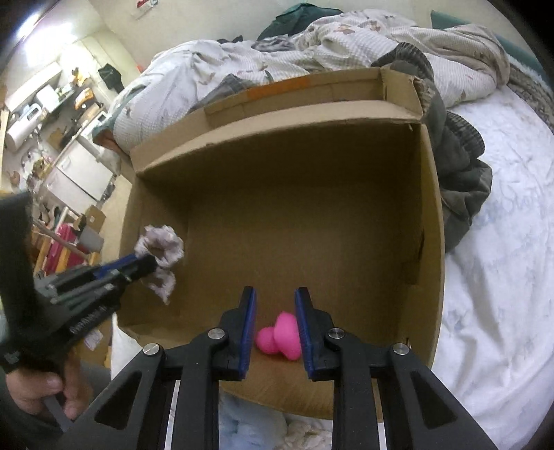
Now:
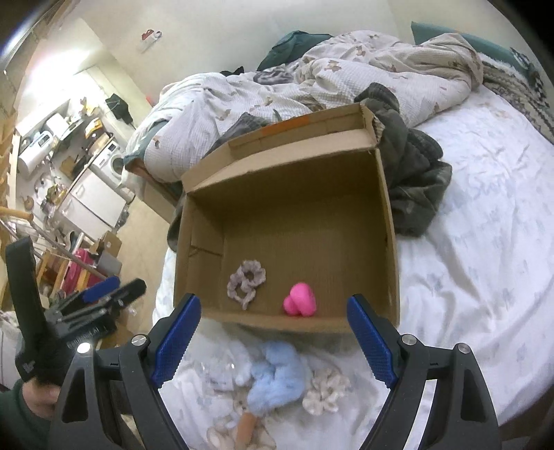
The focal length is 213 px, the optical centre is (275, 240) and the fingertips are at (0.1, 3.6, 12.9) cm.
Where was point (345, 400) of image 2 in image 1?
out of view
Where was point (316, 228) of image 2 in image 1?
[310, 229]
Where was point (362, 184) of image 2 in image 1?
[384, 170]
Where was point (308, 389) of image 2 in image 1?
[279, 447]
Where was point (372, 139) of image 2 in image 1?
[408, 110]
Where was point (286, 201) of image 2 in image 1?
[270, 187]
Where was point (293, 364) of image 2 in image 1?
[261, 423]
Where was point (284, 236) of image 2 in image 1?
[264, 236]
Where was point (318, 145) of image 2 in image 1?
[321, 112]
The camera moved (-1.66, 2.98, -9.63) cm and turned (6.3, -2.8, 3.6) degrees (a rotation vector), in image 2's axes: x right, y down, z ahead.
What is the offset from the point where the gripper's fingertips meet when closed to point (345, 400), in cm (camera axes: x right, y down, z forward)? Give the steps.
Same point in image 1: out of view, so can't triangulate
Depth ≈ 19.6 cm
Right of the camera ≈ 8.5 cm
Down from the camera ≈ 19.6 cm
From the fingertips = (right, down, depth) - fingertips = (8.5, 19.6, 19.6) - (0.1, 3.6, 12.9) = (8.4, 16.0, 6.7) cm
Between the fingers? no
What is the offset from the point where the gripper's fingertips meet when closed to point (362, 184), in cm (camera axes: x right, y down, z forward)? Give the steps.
Same point in image 1: (384, 170)
Lens distortion: large, but it mostly cancels out here
With the camera's turn undone = (384, 170) rotated by (-6.3, 2.8, -3.6) degrees = (390, 187)
Shift in x = 390 - 362 = 28 px
Pixels from centre = 390 - 275 = 115 px
Depth = (focal length × move right - pixels from centre × move ahead) / shift = (213 × (-1.66) - 115 × (-9.63)) / 28 = (-353.58 - (-1107.45)) / 28 = 753.87 / 28 = 26.9 cm
Right of the camera ≈ 12.0 cm
Down from the camera ≈ -7.7 cm
From the fingertips = (right, down, depth) - fingertips = (12.0, -7.7, 26.9) - (0.1, 3.6, 12.9) = (11.9, -11.3, 14.0) cm
Between the fingers? no
